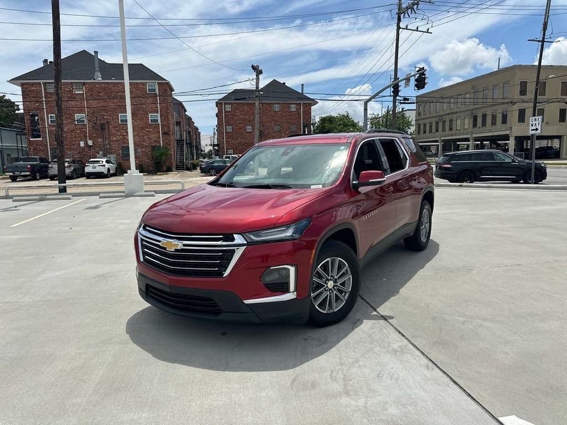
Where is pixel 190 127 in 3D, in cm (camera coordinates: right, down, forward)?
(-1819, -1678, 7819)

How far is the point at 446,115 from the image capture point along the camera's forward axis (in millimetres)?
61250

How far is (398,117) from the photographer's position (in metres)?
73.6

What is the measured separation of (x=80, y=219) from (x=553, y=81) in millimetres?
55730

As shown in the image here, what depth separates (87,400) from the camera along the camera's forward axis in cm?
266

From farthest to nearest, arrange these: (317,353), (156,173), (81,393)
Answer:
(156,173) → (317,353) → (81,393)

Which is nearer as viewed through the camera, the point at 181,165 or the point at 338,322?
the point at 338,322

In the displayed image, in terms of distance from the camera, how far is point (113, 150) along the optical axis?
40.9 meters

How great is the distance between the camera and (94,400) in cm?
267

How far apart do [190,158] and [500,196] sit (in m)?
46.0

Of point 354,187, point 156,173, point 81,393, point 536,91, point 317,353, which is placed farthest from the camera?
point 156,173

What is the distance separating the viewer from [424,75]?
23.0 meters

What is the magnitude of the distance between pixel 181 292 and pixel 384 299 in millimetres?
2268

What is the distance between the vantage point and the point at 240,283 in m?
3.08

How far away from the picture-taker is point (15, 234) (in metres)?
8.11

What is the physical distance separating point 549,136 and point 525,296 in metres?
58.8

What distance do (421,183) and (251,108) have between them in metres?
50.6

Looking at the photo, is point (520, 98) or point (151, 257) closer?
point (151, 257)

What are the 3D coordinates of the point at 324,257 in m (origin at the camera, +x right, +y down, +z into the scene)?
(0.35, 0.39, 3.47)

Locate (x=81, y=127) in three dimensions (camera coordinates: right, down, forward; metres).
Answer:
(-20.53, -8.68, 40.44)

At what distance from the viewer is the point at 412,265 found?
5.59 metres

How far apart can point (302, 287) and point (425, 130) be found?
2780 inches
